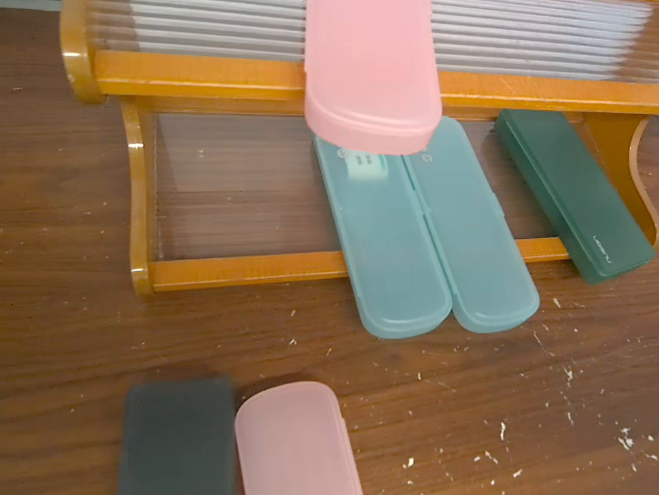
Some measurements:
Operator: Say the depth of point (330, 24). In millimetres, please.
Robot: 252
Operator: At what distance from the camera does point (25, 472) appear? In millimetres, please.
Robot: 288
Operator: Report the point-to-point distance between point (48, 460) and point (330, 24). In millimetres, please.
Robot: 307
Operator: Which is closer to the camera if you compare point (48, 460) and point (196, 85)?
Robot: point (196, 85)
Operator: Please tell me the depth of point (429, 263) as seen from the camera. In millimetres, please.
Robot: 353
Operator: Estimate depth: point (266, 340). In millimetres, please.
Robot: 347
